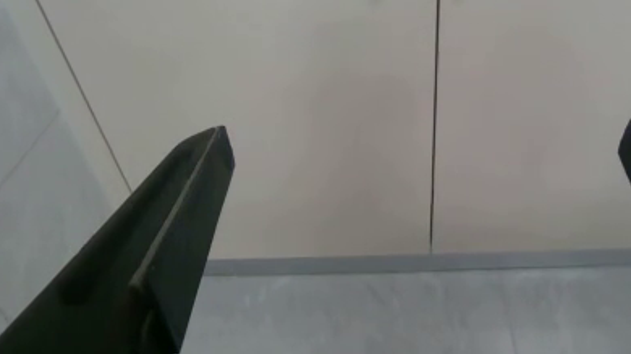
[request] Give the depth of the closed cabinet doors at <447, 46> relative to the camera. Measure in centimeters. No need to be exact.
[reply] 53
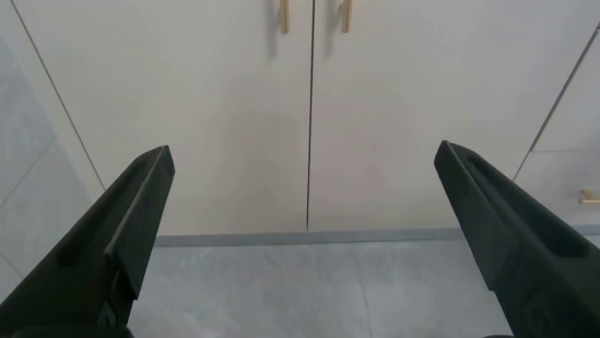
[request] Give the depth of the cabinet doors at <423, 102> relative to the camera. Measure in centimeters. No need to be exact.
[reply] 58
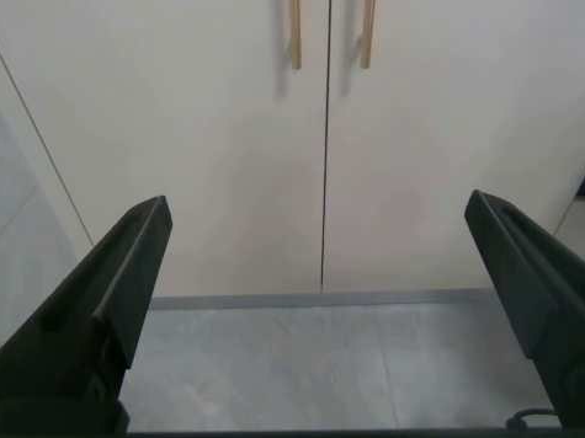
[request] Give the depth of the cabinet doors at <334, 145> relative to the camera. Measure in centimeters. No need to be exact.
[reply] 56
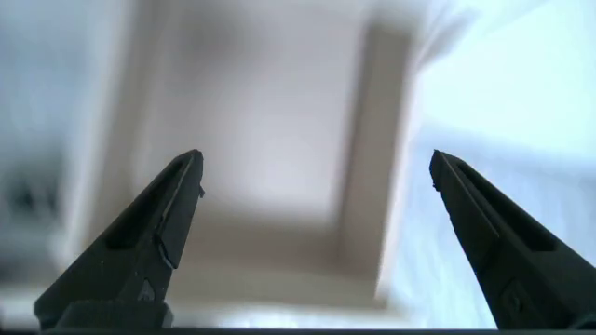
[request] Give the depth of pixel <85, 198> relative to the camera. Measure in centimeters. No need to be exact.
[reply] 29
